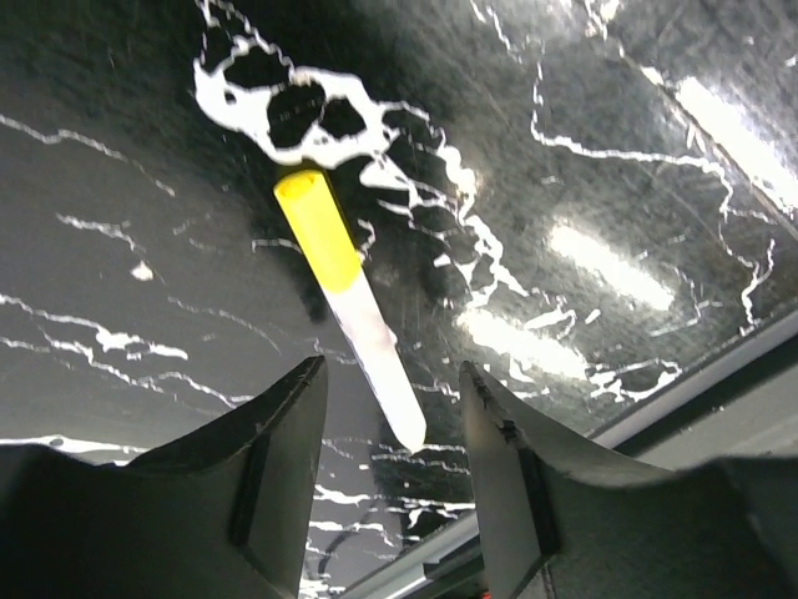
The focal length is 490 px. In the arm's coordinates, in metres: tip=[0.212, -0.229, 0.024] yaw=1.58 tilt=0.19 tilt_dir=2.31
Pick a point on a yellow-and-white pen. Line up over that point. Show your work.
Yellow-and-white pen: at (347, 293)
Spot straight below the gripper: (390, 341)
Offset right in the image ≈ -0.013 m
Offset up in the image ≈ 0.026 m
Image right, in the arm's axes = (cos(yaw), sin(yaw)) = (cos(1.58), sin(1.58)) = (-0.009, 1.000)
Image up, in the arm's axes = (-sin(yaw), cos(yaw)) = (-1.000, -0.009)
Move = offset right × image right + offset up × image up = -0.013 × (-0.009, 1.000) + 0.026 × (-1.000, -0.009) = (-0.026, -0.013) m
Goal = tip + move = (0.212, -0.229) + (-0.026, -0.013) = (0.186, -0.242) m
Length of the move = √((-0.026)² + (-0.013)²) = 0.029 m
Lined up to begin with (within 0.02 m)? 0.029 ≥ 0.02, so no
